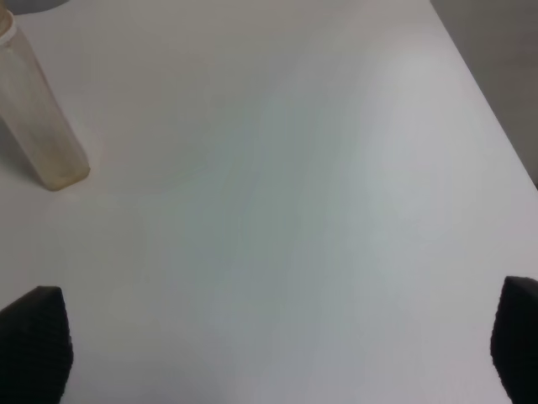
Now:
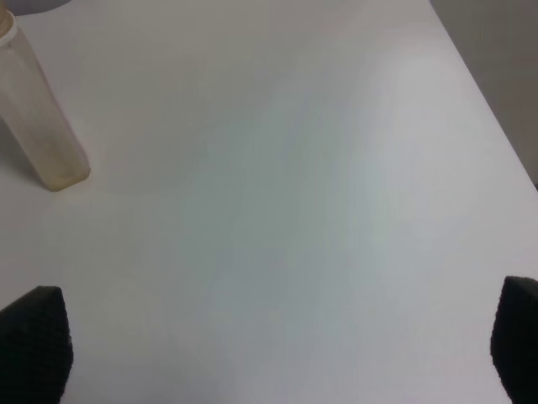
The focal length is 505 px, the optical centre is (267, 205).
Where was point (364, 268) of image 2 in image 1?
[364, 268]
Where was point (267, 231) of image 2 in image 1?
[267, 230]
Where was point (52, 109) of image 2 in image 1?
[51, 109]
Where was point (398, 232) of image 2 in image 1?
[398, 232]
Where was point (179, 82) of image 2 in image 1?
[179, 82]
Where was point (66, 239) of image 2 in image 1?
[66, 239]
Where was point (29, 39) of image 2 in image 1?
[29, 38]
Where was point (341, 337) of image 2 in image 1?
[341, 337]
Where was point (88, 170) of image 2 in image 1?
[88, 169]
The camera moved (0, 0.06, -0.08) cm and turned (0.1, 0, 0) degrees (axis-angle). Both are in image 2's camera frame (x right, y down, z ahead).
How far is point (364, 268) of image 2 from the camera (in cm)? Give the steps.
Match in image 1: (364, 268)
Lens distortion: small
Without the rotation = (364, 268) rotated by (-0.1, 0, 0) degrees = (364, 269)
Parallax in y = 269 − 268 = 1 px, too small to triangulate
Depth ≈ 43.7 cm
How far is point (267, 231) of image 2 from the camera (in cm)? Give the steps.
Match in image 1: (267, 230)
Lens distortion: small
Without the rotation = (267, 230) rotated by (-0.1, 0, 0) degrees = (267, 231)
Parallax in x = 267 − 267 = 0 px, too small to triangulate
Depth ≈ 46.3 cm
